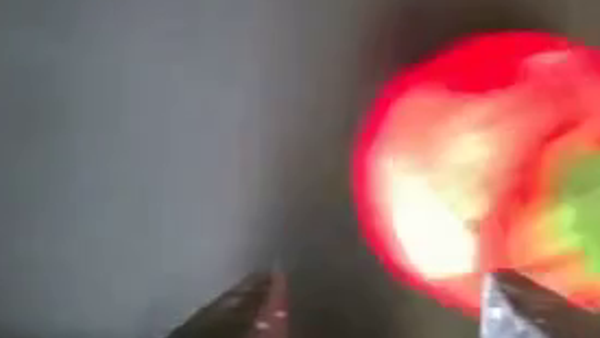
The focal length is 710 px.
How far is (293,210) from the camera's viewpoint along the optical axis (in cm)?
21.3

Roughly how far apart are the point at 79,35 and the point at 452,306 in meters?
0.141

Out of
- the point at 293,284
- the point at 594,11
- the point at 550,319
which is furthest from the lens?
the point at 293,284

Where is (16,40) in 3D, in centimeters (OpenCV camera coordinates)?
(-7.4, -3.4, 18.9)

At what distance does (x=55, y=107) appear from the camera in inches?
7.80

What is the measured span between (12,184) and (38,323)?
0.052 meters

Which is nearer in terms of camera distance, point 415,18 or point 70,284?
point 415,18

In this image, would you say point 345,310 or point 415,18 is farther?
point 345,310

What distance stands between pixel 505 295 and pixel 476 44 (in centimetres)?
10.4

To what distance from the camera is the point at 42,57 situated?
19.1cm

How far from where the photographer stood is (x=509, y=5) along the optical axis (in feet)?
0.602

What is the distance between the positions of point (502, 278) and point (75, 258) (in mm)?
158

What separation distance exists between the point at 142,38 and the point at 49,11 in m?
0.024

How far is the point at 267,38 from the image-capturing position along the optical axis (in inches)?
7.42

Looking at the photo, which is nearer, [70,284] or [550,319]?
[550,319]

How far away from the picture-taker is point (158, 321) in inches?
9.19

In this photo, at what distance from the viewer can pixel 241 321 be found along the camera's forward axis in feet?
0.272

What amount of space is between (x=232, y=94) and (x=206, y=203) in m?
0.036

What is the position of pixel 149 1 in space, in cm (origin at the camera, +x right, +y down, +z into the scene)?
(-3.8, -4.3, 18.4)

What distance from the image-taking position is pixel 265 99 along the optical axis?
19.7cm

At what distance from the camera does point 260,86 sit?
0.195 metres

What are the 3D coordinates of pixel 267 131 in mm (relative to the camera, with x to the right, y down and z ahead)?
(-9, -10, 201)

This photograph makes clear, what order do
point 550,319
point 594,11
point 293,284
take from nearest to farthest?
point 550,319 < point 594,11 < point 293,284
